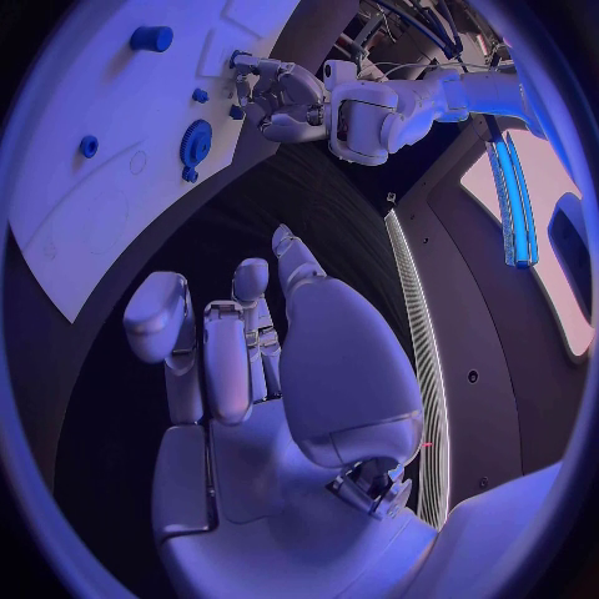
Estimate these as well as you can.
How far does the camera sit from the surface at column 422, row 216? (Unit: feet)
The depth is 6.1 ft.

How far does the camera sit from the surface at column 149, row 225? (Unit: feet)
The depth is 0.6 ft.

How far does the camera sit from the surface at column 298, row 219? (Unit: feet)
The depth is 3.8 ft.

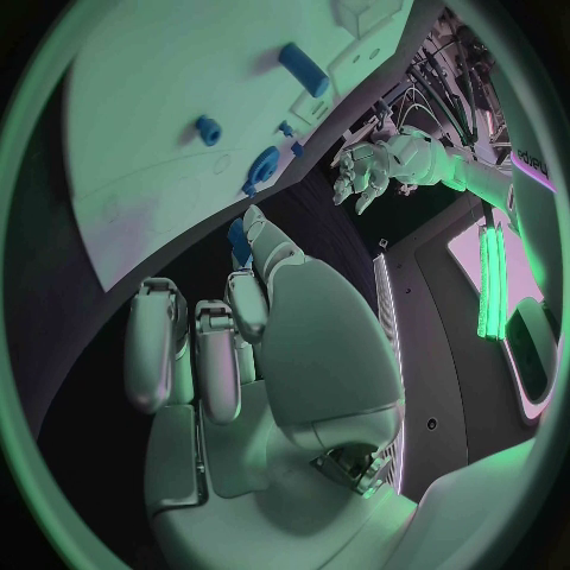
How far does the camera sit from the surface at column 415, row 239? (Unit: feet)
The depth is 7.3 ft.

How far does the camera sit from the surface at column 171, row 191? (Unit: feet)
The depth is 0.4 ft.

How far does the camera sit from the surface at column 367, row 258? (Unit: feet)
The depth is 8.5 ft.

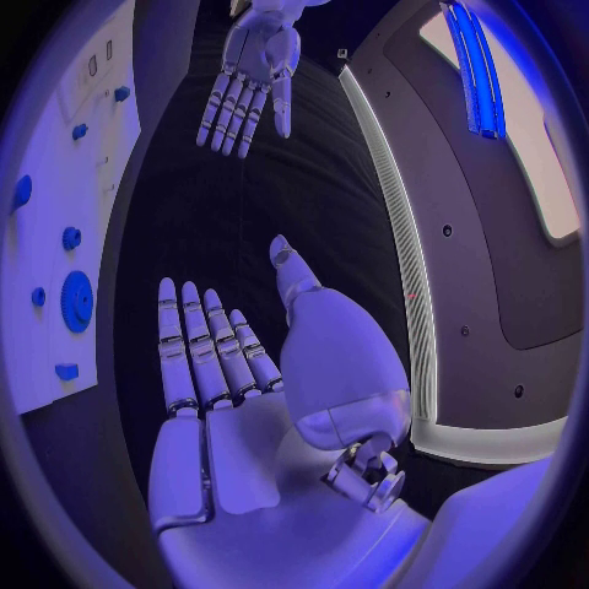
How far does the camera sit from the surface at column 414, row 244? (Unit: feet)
The depth is 3.5 ft.

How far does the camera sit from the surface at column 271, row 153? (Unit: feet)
The depth is 2.6 ft.

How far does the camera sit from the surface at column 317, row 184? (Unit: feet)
The depth is 3.0 ft.

